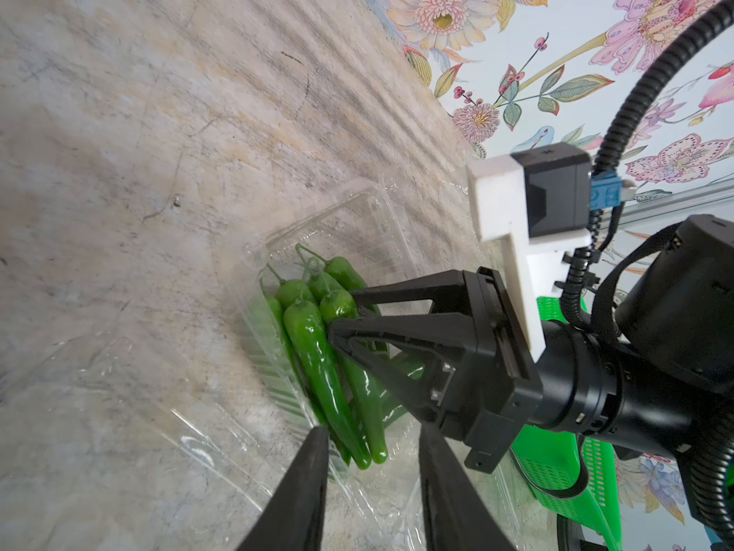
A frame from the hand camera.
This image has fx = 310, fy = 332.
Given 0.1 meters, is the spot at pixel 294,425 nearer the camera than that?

No

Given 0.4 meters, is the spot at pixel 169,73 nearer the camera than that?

Yes

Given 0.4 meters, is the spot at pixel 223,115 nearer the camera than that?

Yes

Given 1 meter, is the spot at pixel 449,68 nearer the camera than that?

Yes

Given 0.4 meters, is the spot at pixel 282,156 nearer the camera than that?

Yes

